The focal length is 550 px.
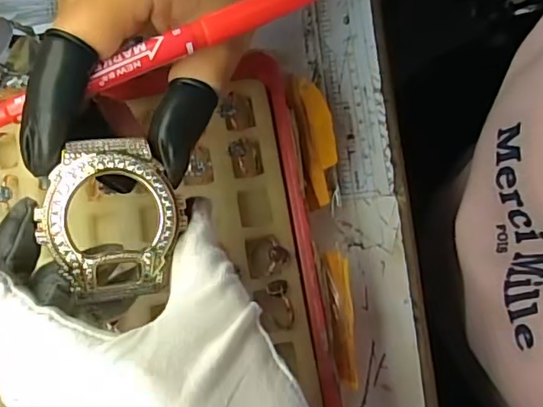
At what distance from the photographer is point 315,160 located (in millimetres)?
274

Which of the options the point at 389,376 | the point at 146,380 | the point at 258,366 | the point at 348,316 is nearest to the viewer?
the point at 146,380

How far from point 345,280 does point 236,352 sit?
0.089 m

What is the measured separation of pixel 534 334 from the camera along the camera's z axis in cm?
24.9

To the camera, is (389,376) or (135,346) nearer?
(135,346)

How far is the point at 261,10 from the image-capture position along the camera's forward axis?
196mm

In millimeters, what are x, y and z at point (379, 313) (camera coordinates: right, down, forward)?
(52, 54, 281)

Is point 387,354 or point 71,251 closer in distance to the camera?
point 71,251

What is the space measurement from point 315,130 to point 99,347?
0.163 metres

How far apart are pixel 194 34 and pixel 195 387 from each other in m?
0.117

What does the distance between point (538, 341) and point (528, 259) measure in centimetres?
4.4

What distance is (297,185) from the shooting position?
0.845 ft

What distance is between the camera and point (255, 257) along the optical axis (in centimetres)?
27.2

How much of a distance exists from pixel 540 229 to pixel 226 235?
144 millimetres

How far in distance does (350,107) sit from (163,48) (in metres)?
0.142

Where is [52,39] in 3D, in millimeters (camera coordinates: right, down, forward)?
(-71, -53, 170)

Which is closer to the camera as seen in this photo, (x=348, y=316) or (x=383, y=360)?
(x=348, y=316)

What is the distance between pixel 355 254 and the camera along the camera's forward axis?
28.7 cm

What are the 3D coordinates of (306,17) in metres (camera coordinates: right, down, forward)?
(0.019, -0.106, 0.319)

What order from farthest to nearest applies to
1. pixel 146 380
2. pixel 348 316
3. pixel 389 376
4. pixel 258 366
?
pixel 389 376, pixel 348 316, pixel 258 366, pixel 146 380

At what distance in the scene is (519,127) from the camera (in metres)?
0.268

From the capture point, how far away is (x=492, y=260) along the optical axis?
283mm

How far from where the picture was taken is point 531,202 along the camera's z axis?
265 millimetres
